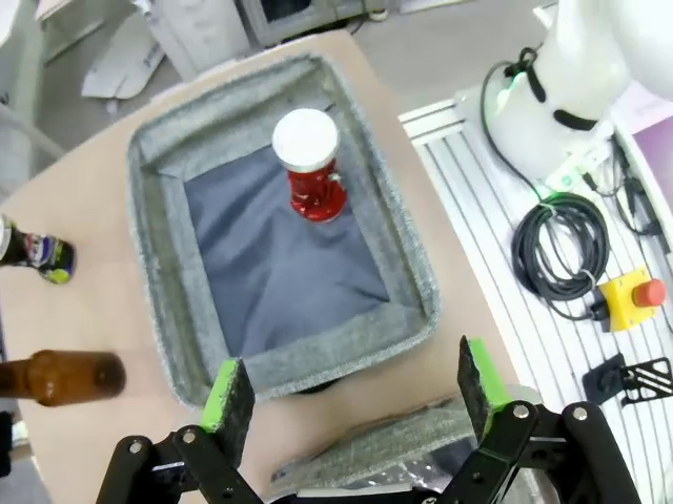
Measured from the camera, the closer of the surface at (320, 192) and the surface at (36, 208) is the surface at (320, 192).
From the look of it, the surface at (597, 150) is 466 mm from the camera.
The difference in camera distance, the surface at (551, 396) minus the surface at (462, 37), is -950 mm.
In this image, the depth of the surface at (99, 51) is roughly 1618 mm.
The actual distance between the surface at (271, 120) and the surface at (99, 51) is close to 2037 mm.
